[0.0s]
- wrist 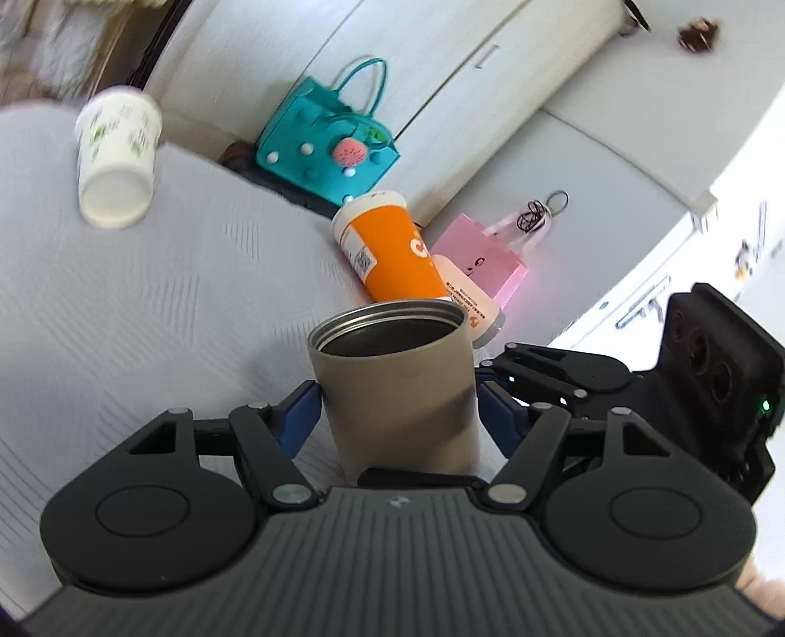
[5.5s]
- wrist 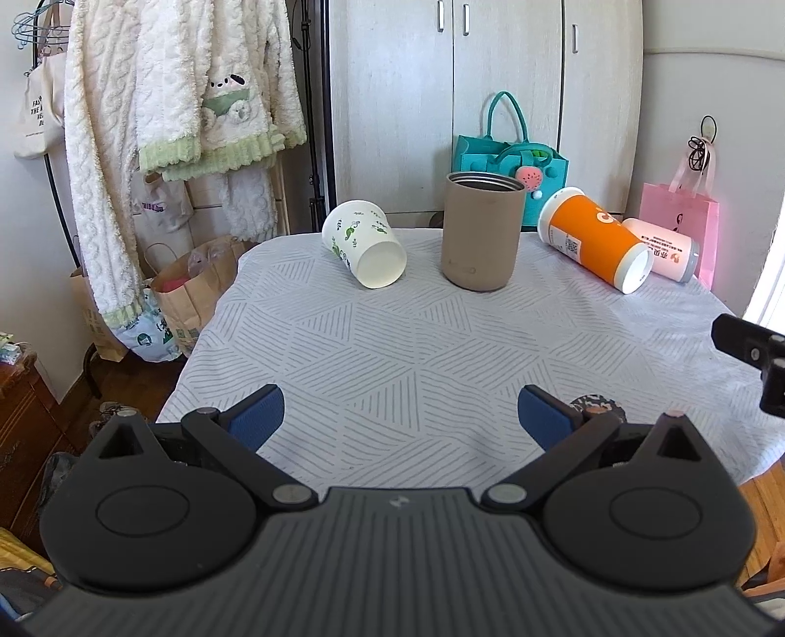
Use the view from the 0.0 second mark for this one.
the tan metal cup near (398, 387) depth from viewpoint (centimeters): 12.9
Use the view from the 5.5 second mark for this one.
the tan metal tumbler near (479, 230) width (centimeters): 7.3
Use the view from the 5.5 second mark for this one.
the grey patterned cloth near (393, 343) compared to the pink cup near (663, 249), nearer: grey patterned cloth
